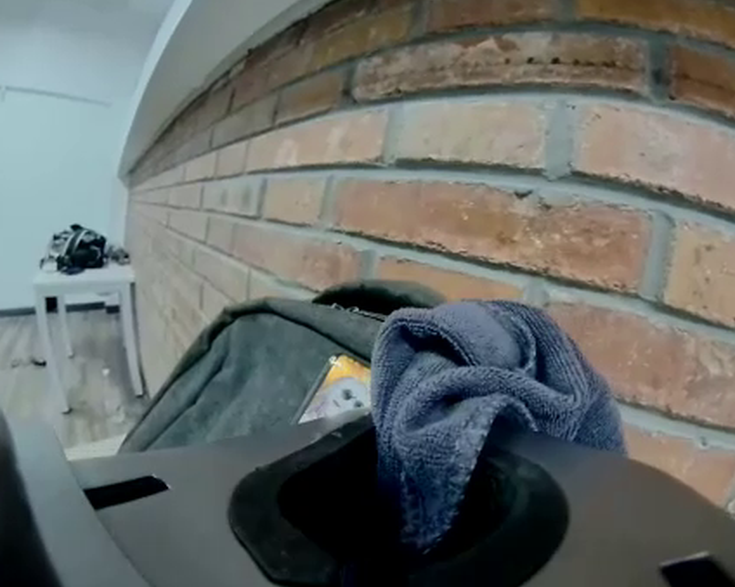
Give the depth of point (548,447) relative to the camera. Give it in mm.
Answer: The depth of point (548,447) is 58 mm.
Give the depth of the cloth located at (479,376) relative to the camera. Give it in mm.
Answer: The depth of the cloth located at (479,376) is 78 mm.
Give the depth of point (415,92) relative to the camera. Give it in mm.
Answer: The depth of point (415,92) is 165 mm.
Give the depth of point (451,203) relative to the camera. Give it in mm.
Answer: The depth of point (451,203) is 157 mm.
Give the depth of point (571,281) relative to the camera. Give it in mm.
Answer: The depth of point (571,281) is 116 mm.
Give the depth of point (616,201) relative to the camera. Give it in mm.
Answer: The depth of point (616,201) is 97 mm.
